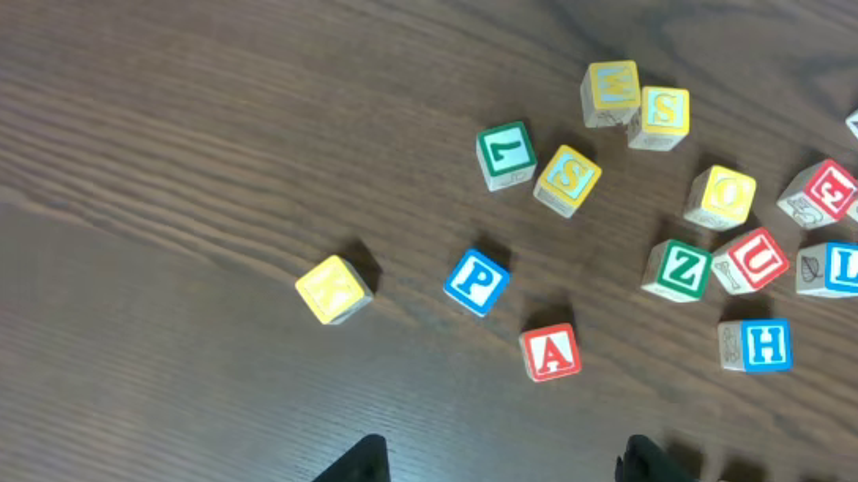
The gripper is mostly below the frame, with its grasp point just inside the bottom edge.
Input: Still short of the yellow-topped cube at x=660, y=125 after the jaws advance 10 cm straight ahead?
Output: yes
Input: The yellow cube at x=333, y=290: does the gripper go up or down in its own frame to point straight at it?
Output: Shift down.
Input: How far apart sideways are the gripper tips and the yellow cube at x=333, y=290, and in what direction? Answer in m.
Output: Probably 0.097 m to the left.
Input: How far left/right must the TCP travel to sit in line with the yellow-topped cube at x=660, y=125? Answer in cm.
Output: My estimate is 10.0 cm to the right.
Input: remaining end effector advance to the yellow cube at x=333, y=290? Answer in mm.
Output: Around 196 mm forward.
